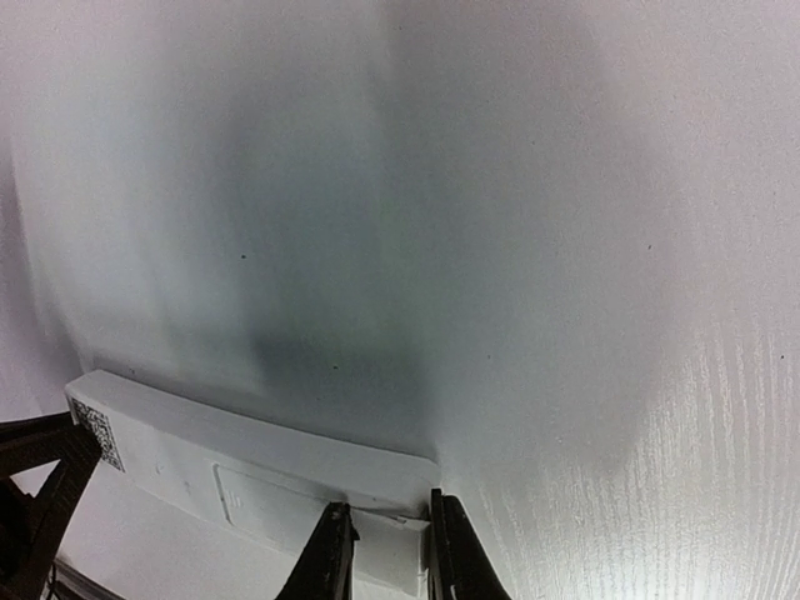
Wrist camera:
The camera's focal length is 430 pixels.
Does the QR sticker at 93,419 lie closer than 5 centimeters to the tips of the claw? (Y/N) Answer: N.
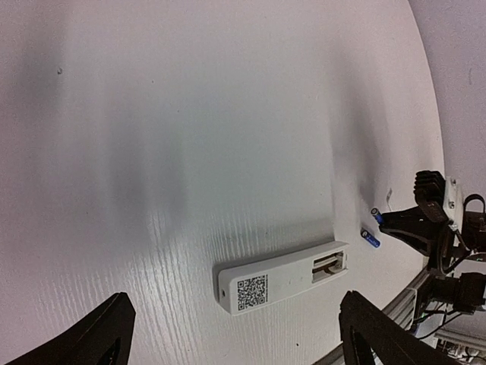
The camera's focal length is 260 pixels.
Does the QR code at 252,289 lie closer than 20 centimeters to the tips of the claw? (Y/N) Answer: Y.
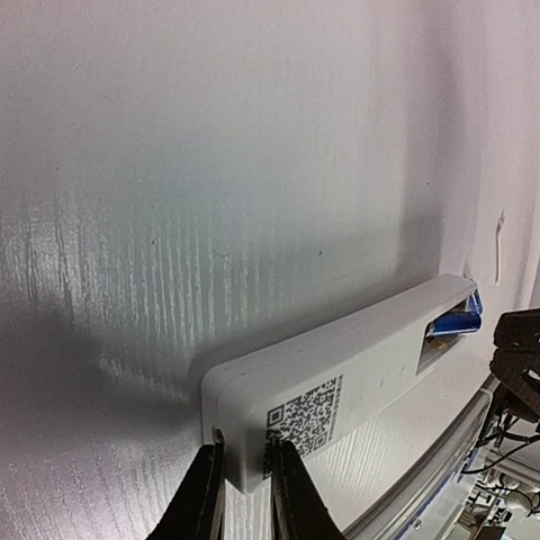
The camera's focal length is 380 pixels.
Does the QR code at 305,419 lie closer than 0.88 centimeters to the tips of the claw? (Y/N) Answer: N.
